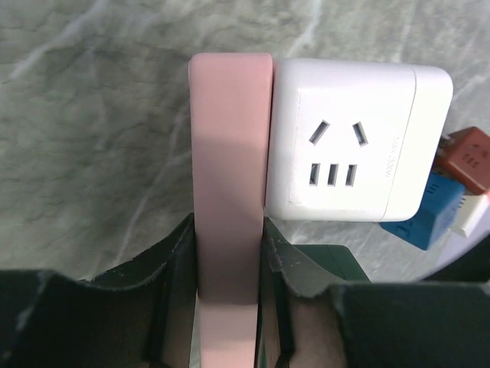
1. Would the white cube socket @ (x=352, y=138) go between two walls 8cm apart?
yes
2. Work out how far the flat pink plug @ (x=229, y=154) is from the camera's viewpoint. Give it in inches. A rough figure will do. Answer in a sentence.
Relative to the camera, the flat pink plug @ (x=229, y=154) sits at a depth of 4in.
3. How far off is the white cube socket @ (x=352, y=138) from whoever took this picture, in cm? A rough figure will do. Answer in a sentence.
The camera is separated from the white cube socket @ (x=352, y=138) by 9cm.
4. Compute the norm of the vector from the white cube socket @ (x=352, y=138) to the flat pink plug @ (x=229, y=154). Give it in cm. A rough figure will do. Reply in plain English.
Straight-line distance, the white cube socket @ (x=352, y=138) to the flat pink plug @ (x=229, y=154): 4cm.
